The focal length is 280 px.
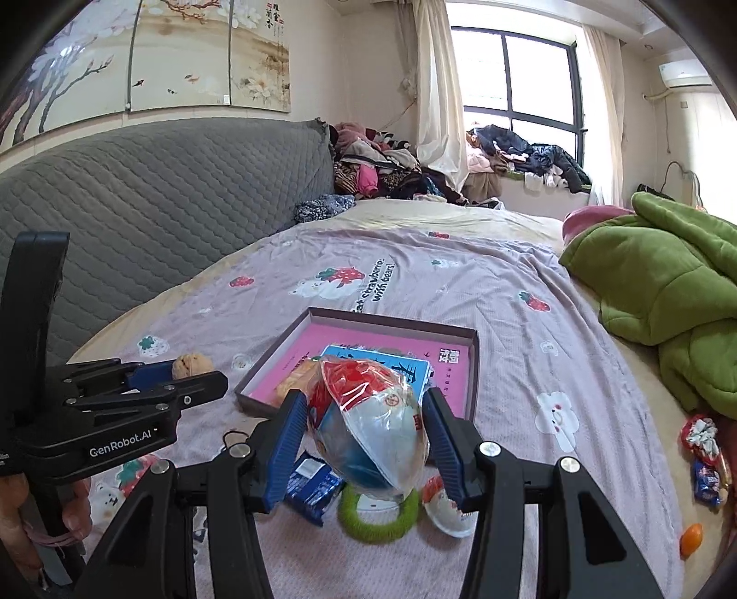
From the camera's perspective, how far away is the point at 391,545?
196mm

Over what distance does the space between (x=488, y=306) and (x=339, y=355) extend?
1.024ft

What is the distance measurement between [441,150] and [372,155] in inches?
27.18

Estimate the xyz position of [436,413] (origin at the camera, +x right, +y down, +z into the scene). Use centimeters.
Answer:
(2.7, 3.4, 10.1)

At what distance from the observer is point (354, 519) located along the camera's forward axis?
20.7cm

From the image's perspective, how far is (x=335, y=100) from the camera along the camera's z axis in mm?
1934

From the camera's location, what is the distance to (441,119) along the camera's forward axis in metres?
1.908

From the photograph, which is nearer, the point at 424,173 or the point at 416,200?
the point at 416,200

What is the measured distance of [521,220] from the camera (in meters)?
1.189

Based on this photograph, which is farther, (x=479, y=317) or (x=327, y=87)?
(x=327, y=87)

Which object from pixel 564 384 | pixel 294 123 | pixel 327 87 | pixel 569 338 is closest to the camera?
pixel 564 384

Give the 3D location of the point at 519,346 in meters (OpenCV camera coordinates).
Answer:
(0.257, 0.040, 0.424)

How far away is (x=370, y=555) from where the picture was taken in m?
0.188

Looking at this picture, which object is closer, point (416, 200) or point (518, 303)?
point (518, 303)

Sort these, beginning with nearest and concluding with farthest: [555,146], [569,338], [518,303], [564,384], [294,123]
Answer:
[564,384], [569,338], [518,303], [294,123], [555,146]

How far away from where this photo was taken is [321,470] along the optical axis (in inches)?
9.83

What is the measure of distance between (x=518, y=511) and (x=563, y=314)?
57.8 centimetres

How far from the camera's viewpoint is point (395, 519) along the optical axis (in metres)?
0.210

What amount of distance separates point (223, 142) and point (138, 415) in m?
1.193

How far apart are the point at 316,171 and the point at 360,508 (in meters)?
1.668

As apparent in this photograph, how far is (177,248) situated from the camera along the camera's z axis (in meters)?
0.753

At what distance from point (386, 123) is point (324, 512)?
2.850 meters

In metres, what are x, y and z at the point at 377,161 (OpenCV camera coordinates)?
(0.077, -1.130, 1.764)
